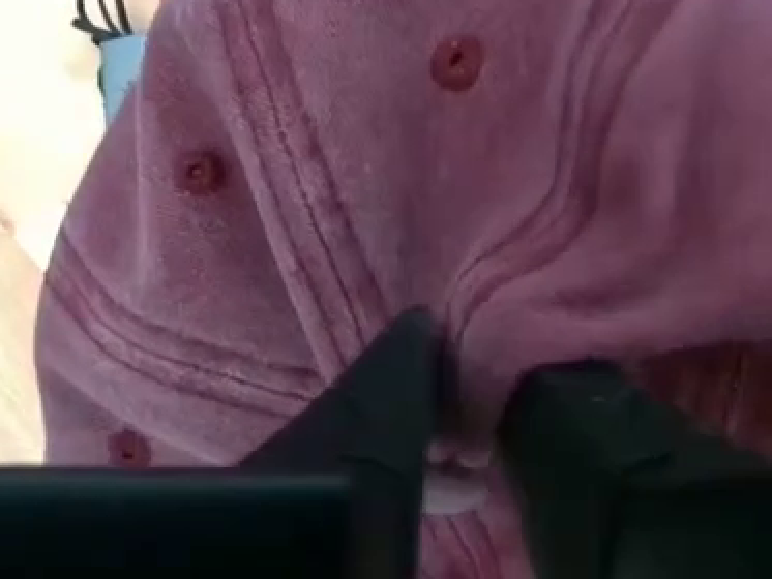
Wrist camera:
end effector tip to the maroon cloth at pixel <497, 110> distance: 4 centimeters
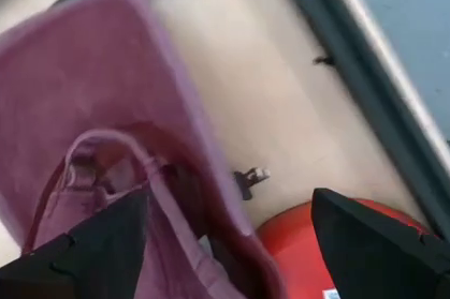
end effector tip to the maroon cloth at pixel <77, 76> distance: 14 centimeters
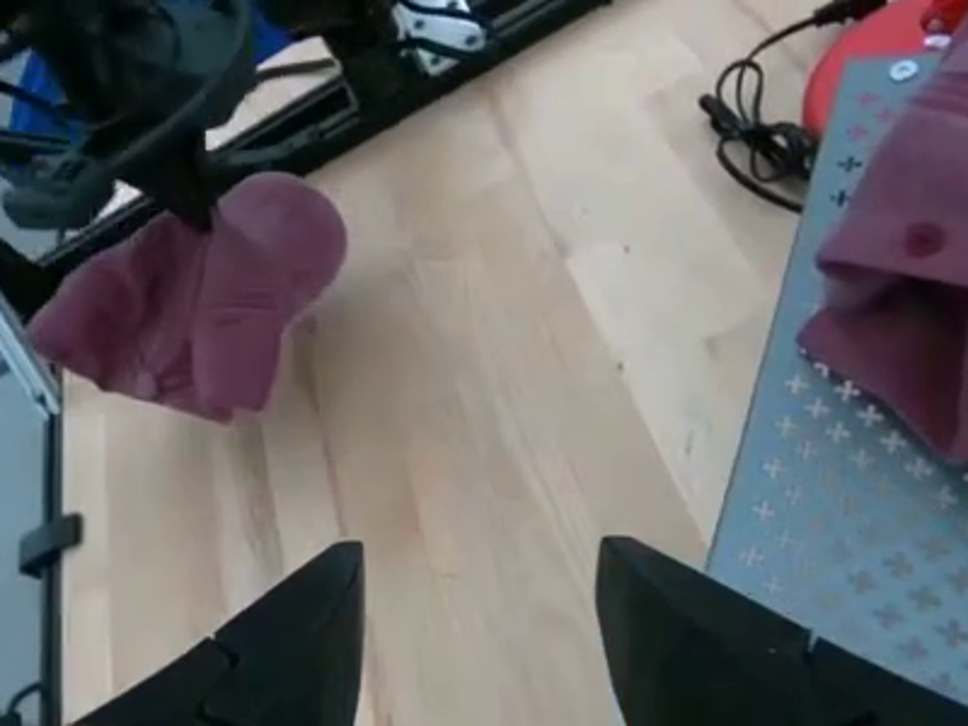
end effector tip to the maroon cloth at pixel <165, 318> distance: 44 centimeters
